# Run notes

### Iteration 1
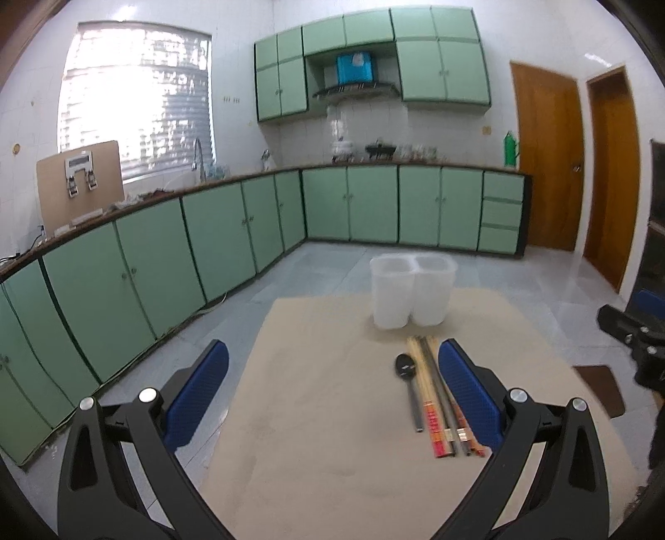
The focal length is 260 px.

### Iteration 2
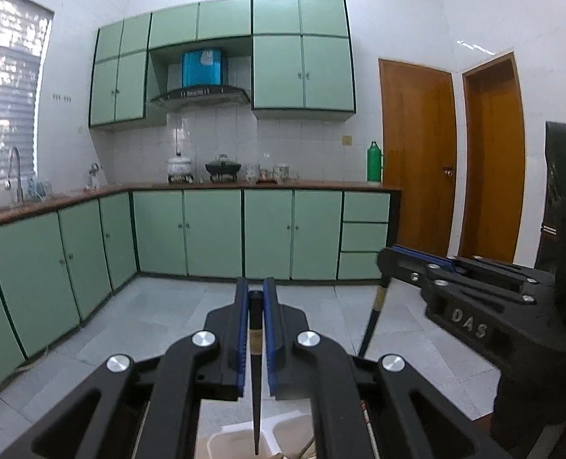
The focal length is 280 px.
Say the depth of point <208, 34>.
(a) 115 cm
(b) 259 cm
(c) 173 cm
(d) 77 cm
(c)

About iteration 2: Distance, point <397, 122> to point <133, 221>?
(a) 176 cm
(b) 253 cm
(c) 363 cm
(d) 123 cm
(b)

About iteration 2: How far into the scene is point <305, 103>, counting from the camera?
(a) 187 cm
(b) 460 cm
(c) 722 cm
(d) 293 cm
(a)

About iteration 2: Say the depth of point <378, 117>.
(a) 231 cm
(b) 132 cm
(a)

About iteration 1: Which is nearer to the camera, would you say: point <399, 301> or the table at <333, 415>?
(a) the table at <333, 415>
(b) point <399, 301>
(a)

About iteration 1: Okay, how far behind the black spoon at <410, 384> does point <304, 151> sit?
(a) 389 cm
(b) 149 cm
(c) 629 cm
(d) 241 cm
(d)

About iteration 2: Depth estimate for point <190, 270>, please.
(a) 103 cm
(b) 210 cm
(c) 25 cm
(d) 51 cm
(b)

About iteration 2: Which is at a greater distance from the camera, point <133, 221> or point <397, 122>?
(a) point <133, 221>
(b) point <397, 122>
(b)

